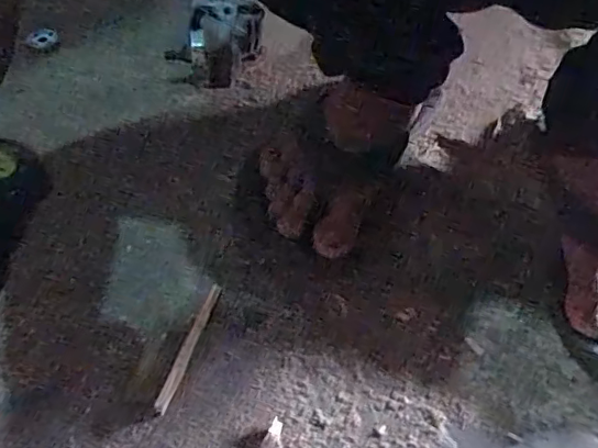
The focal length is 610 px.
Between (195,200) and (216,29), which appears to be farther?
(216,29)

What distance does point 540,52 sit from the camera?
25.15 inches

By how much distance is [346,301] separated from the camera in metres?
0.437

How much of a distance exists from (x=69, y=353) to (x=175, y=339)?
0.069 meters

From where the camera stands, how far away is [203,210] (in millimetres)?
475

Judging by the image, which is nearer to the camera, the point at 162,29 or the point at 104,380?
the point at 104,380

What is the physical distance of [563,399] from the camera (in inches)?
16.24

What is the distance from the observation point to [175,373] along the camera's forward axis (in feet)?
1.276

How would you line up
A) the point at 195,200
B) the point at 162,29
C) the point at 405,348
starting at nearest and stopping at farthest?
the point at 405,348 < the point at 195,200 < the point at 162,29

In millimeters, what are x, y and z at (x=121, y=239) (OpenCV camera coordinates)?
(-134, 12, 457)

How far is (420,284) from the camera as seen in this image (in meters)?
0.454

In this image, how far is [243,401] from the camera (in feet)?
1.281

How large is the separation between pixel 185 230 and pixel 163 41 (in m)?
0.381

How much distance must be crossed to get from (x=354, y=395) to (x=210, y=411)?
0.094 meters

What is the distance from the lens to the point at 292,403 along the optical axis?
39.3cm

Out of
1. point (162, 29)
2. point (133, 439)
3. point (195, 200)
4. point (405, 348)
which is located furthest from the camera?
point (162, 29)

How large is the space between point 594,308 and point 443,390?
118mm

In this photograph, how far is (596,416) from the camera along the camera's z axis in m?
0.407

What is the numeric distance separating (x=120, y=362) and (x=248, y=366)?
0.085m

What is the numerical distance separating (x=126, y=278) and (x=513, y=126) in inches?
14.55

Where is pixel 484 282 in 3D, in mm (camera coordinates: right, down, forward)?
(136, 43, 459)

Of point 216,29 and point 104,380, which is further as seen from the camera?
point 216,29

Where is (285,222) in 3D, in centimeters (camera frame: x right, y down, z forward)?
(-1.0, -0.1, 45.2)
